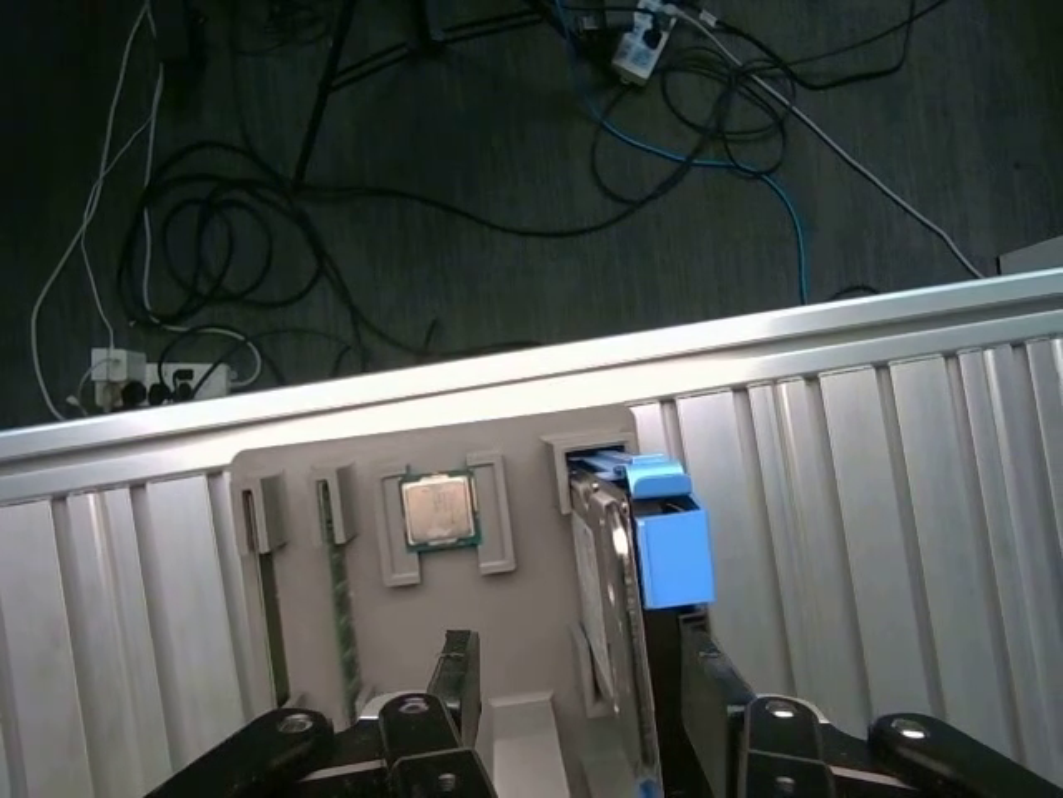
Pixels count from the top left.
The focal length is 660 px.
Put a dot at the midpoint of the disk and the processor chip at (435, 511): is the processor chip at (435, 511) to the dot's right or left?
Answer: Left.
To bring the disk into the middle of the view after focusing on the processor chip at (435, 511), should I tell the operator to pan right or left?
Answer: Right.
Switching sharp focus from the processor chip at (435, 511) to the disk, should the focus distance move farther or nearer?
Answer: Nearer.
